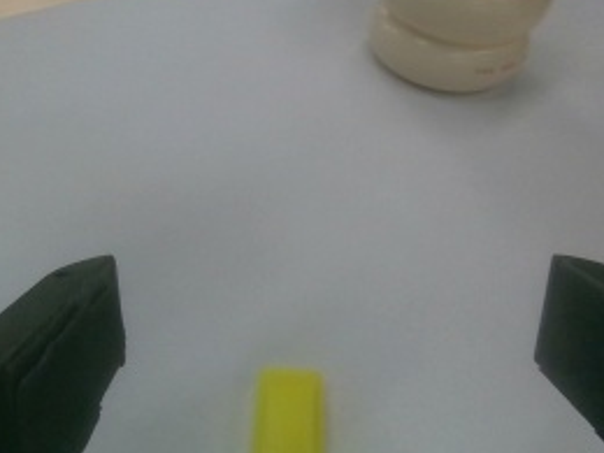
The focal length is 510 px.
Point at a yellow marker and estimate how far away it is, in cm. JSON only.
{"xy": [286, 437], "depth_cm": 16.3}
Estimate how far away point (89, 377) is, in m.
0.078
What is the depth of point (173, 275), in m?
0.220
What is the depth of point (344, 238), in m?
0.239
